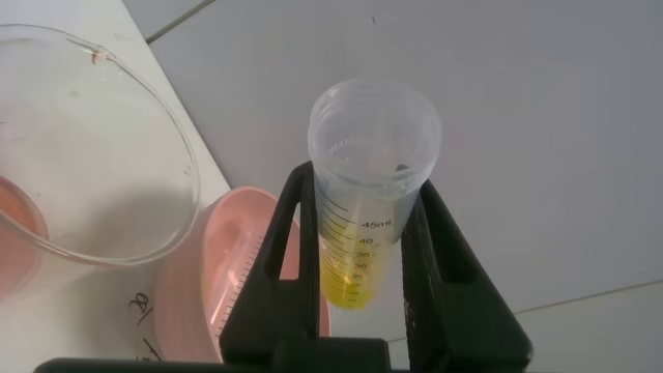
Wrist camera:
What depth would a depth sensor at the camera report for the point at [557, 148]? approx. 287 mm
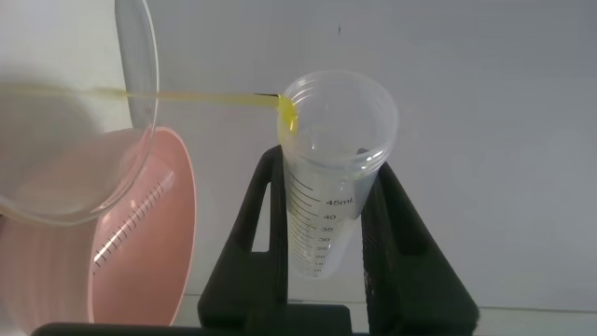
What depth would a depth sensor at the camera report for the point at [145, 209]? approx. 246 mm
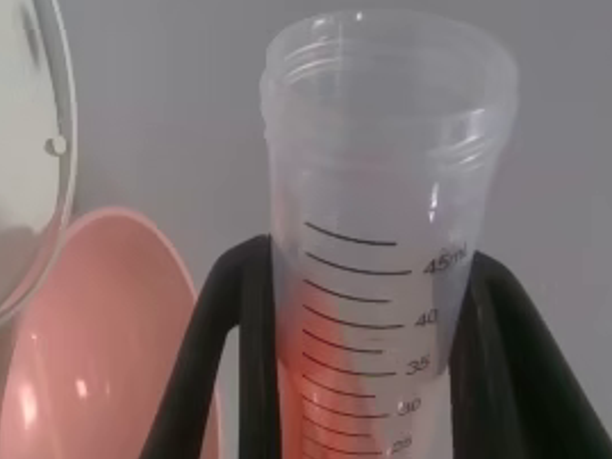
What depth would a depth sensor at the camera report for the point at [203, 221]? approx. 328 mm
